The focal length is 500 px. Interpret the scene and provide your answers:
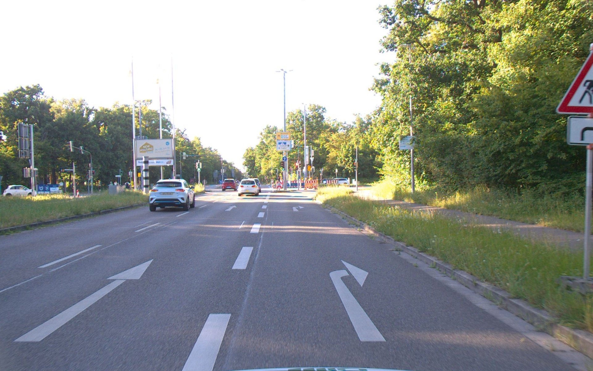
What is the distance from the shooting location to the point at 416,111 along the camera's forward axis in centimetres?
3152

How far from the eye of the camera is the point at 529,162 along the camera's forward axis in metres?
17.8

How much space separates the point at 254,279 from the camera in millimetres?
7831

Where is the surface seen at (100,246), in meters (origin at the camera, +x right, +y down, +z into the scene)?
(-4.64, 1.41, 11.50)

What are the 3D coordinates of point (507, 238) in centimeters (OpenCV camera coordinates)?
(400, 104, 966)

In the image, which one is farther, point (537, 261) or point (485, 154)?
point (485, 154)

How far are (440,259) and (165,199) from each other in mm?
16376

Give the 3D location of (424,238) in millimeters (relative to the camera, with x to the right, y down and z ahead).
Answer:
(2587, 1124, 10452)

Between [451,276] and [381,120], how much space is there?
83.7 ft

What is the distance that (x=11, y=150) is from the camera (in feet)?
256

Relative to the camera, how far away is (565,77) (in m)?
17.4

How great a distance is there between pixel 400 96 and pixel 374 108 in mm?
5341

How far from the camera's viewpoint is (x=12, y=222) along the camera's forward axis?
14987 millimetres

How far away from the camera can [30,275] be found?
8079 mm

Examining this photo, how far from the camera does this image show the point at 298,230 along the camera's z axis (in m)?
15.7

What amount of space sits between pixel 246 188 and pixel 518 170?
1116 inches

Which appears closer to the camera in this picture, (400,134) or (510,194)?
(510,194)

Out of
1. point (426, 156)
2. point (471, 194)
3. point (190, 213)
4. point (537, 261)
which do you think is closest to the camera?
point (537, 261)

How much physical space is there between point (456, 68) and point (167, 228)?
17926 mm

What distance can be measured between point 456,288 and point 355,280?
1.51m

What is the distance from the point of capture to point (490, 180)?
2064 cm

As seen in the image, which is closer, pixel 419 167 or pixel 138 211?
pixel 138 211

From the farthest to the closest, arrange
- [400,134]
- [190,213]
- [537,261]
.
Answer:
[400,134] → [190,213] → [537,261]
